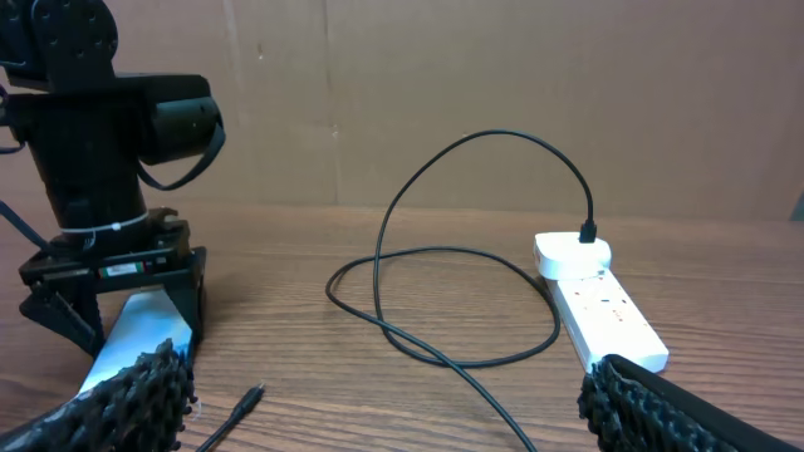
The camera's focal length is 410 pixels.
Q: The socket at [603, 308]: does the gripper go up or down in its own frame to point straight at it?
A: The gripper should go down.
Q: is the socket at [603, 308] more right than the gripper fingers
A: Yes.
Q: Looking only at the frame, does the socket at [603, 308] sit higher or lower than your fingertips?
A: In the frame, the socket at [603, 308] appears higher than the fingertips.
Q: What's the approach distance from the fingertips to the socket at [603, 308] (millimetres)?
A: Something like 226 mm.
